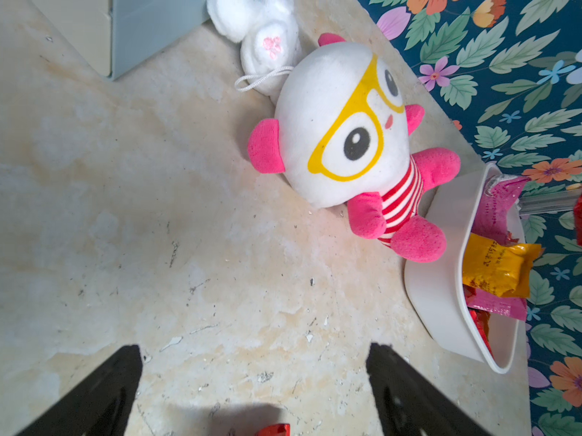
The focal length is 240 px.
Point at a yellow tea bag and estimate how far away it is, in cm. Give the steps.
Position in the image: (497, 267)
Edge pixels: (496, 295), (504, 246)
Apparent span = sqrt((504 - 496)^2 + (295 - 246)^2) = 50 px
Real span ≈ 4.7 cm
Depth = focal length * real span / apparent span = 240 * 4.7 / 50 = 22.6 cm
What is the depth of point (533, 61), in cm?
37.6
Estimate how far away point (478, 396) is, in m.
0.379
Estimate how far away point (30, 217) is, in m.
0.133
